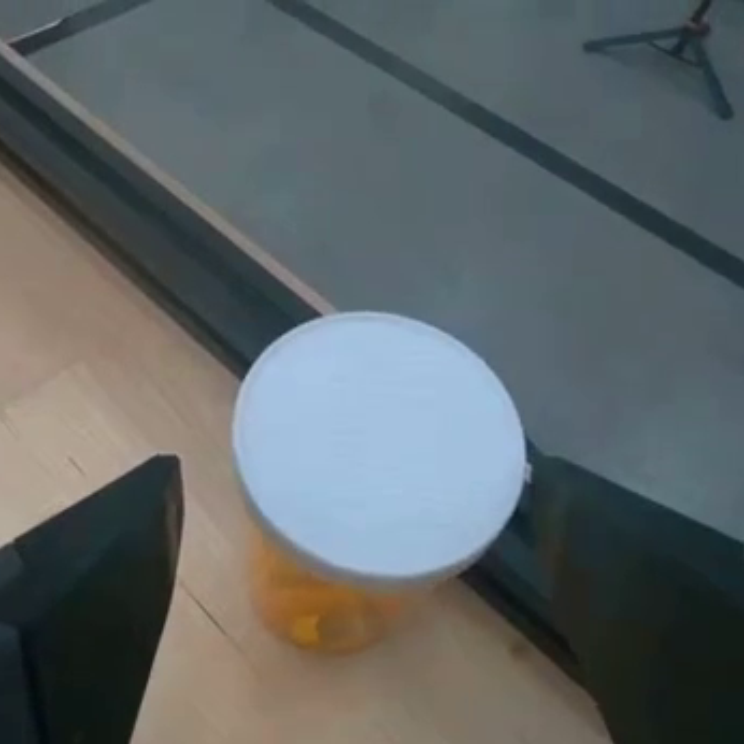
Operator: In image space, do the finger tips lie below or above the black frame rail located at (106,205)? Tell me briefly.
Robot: The finger tips appear below the black frame rail located at (106,205) in the shot.
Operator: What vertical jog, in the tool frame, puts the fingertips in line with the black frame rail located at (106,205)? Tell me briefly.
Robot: Go 3.4 centimeters up.
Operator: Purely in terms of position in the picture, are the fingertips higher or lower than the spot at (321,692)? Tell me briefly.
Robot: The fingertips are higher in the picture.
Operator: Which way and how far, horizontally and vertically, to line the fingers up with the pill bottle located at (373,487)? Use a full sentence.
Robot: To aim the arm at the pill bottle located at (373,487), jog it 0.0 centimeters right and 0.8 centimeters up.
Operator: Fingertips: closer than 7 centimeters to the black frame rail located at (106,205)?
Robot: no
